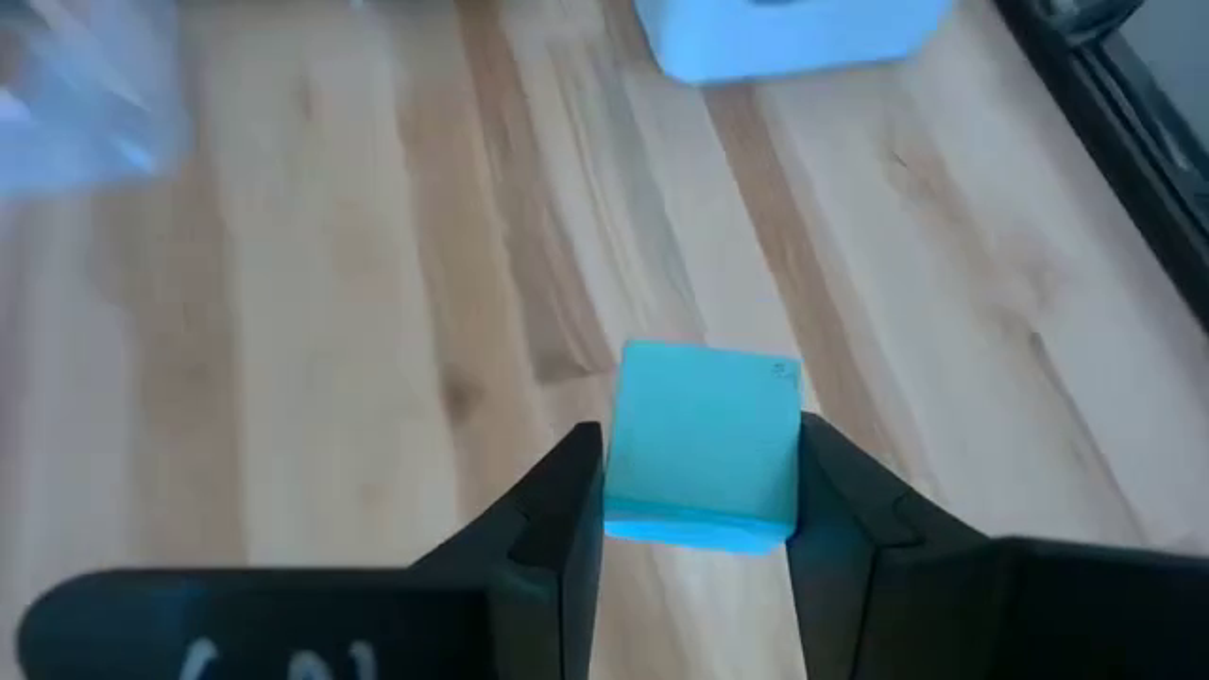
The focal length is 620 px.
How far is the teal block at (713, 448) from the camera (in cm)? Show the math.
True size ≈ 2.7 cm
Endpoints: (613, 438), (796, 457)
Size in pixels = √((796 - 613)² + (457 - 438)²) = 184 px
Distance from the camera = focal length · true size / size in pixels = 620 · 2.7 / 184 = 9.1 cm
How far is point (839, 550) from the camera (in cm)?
6.3
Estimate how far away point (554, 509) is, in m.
0.07
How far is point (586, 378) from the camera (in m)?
0.29
